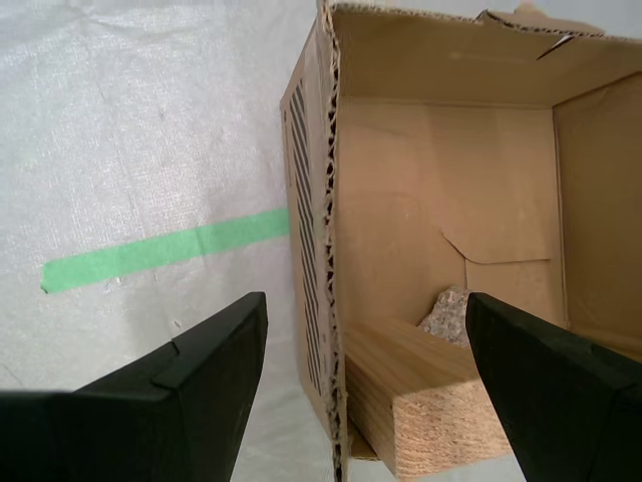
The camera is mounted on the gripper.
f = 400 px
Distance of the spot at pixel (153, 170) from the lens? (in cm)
25.3
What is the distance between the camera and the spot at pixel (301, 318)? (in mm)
252
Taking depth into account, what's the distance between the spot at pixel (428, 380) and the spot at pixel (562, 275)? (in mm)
224
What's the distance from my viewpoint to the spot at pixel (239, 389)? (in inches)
3.3
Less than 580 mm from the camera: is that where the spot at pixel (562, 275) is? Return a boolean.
true
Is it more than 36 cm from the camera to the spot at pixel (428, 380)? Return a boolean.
false
